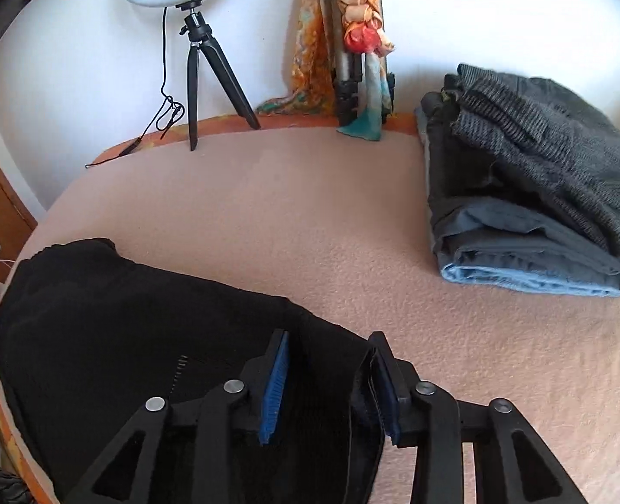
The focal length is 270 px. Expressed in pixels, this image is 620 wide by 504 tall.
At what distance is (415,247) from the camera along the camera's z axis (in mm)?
175

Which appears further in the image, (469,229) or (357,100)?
(357,100)

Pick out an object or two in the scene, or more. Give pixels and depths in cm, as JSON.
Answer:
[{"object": "tripod", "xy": [218, 63], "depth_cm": 27.5}]

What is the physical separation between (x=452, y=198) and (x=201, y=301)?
0.162 metres

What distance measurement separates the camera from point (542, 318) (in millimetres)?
122

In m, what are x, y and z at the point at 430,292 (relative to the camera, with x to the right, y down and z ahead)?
(0.074, 0.025, 0.151)

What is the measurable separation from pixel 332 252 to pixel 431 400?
12.8 cm

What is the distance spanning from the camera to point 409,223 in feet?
0.623

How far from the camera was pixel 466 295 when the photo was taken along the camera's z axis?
145 millimetres

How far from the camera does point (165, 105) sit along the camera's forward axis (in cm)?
42.6

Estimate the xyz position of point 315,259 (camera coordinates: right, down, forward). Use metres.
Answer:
(0.004, 0.005, 0.180)

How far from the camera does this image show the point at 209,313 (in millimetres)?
155

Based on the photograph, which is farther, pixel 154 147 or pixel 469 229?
pixel 154 147

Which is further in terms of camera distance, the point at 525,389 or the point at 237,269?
the point at 237,269

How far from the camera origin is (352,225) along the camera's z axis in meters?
0.196

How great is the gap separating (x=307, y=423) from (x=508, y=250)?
133 millimetres

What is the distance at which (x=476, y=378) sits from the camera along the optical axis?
11.1 cm

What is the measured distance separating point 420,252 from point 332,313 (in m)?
0.074
